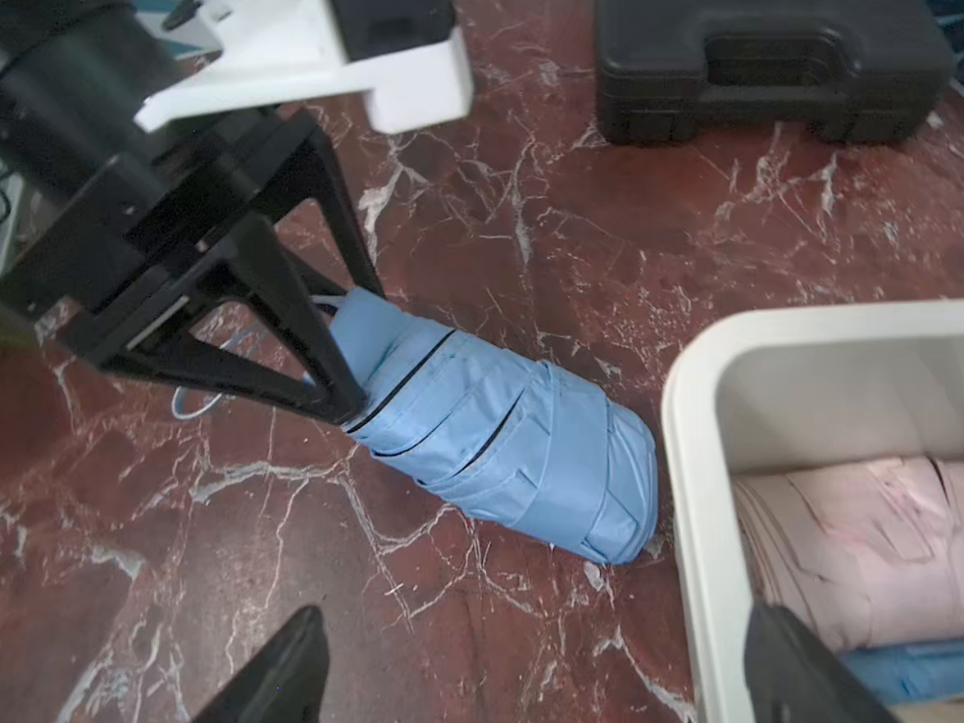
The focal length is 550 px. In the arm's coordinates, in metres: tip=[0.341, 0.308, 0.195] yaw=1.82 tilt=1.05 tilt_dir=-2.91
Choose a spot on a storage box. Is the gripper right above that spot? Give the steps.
Storage box: pixel (767, 364)
Where the gripper would land: (529, 684)
Error right in the image ~ 0.070 m
Error up in the image ~ 0.073 m
Image right, in the arm's axes = (cos(yaw), sin(yaw)) = (cos(1.82), sin(1.82)) = (-0.247, 0.969)
Image up, in the arm's axes = (-sin(yaw), cos(yaw)) = (-0.969, -0.247)
Move = error right * image right + error up * image up = 0.070 * (-0.247, 0.969) + 0.073 * (-0.969, -0.247) = (-0.088, 0.050) m
Goal = tip + move = (0.341, 0.308) + (-0.088, 0.050) = (0.253, 0.358) m
Length of the move = sqrt((-0.088)**2 + 0.050**2) = 0.101 m
Lined up (within 0.02 m)? 0.101 >= 0.02, so no
